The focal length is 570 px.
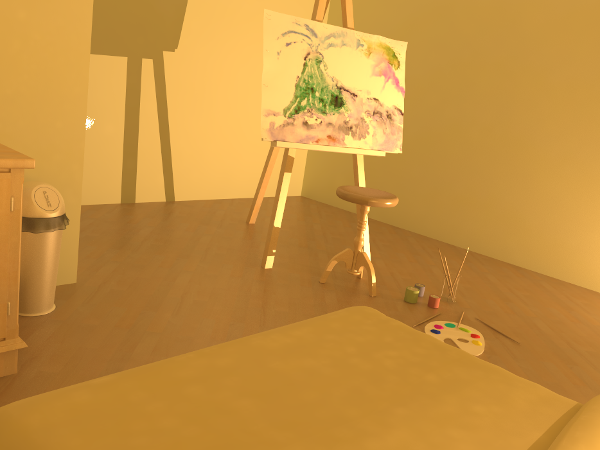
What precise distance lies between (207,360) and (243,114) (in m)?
3.92

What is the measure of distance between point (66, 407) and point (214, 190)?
3998mm

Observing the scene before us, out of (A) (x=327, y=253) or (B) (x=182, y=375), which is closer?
(B) (x=182, y=375)

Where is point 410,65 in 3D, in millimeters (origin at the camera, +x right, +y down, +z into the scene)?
(934, -1350, 4818)

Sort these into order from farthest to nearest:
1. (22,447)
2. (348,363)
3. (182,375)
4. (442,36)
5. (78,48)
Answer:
(442,36) > (78,48) > (348,363) > (182,375) > (22,447)

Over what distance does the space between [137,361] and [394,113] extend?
7.71 ft

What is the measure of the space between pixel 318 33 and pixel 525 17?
177 centimetres

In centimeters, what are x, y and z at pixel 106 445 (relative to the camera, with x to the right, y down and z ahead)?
(-32, 37, 95)

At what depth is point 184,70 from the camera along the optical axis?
14.6ft

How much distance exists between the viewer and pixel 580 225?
396 cm

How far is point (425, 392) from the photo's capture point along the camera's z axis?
1286 mm

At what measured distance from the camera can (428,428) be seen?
45.0 inches

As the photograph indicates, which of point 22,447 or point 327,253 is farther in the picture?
point 327,253

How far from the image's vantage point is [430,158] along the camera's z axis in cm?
475

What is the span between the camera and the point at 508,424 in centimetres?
120

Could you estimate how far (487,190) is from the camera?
4.42m

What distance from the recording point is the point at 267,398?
3.81ft

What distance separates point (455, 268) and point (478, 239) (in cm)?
66

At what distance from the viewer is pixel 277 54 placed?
3.21 meters

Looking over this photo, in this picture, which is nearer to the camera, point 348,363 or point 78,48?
point 348,363

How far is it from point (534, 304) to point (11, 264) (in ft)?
9.40

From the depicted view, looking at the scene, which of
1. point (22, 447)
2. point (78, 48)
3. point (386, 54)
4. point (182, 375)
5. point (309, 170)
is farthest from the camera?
point (309, 170)

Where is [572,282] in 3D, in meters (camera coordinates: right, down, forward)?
(1.94, 0.41, 4.03)
